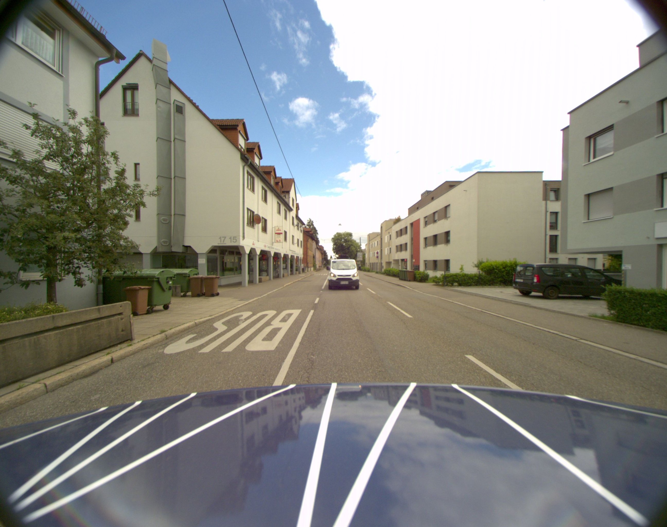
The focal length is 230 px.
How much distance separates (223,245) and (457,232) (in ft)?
69.1

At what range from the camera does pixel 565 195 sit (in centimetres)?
1344

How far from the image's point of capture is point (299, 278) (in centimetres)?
2709

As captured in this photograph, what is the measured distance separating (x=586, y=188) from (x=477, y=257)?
29.8 ft

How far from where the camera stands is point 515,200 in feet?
64.5

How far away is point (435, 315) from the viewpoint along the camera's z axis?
320 inches

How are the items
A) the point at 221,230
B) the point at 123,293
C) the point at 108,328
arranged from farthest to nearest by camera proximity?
the point at 221,230
the point at 123,293
the point at 108,328

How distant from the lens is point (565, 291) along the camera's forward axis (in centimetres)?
1032

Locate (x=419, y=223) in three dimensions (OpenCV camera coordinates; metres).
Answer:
(12.19, -6.13, 33.69)

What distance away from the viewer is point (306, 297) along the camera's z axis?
1230cm

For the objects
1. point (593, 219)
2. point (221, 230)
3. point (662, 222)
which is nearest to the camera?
point (662, 222)

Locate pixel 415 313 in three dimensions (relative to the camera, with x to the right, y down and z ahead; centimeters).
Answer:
(284, 167, 827)

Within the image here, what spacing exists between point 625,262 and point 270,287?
1899 cm

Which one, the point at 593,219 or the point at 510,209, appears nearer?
the point at 593,219

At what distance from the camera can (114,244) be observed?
5.88m

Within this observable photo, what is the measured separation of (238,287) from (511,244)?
22.5 metres

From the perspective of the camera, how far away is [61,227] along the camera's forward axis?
4.86m

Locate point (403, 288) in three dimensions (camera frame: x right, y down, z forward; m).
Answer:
(5.00, 1.67, 17.16)

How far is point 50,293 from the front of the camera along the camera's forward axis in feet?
20.9

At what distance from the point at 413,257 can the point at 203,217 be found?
1151 inches

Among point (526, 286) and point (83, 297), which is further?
point (526, 286)

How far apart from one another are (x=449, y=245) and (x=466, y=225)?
11.6 feet

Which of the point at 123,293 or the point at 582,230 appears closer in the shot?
the point at 123,293
